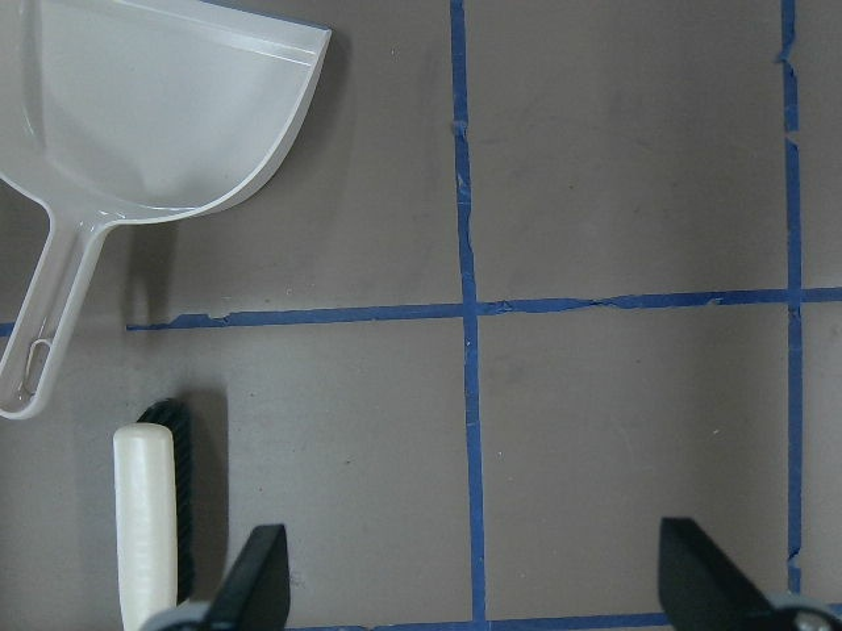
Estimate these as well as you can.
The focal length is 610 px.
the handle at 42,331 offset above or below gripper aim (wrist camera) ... 25 millimeters up
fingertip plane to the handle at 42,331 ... 211 millimeters
